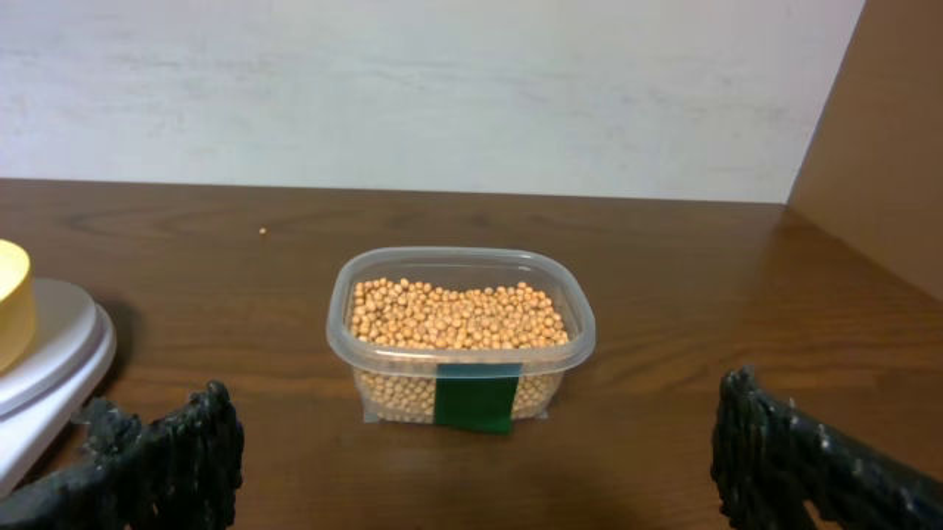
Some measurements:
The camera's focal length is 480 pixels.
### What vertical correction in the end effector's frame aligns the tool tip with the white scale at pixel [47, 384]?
10.1 centimetres down.

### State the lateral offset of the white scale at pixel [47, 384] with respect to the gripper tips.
23.5 centimetres left.

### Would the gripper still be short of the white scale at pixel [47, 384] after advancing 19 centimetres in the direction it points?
No.

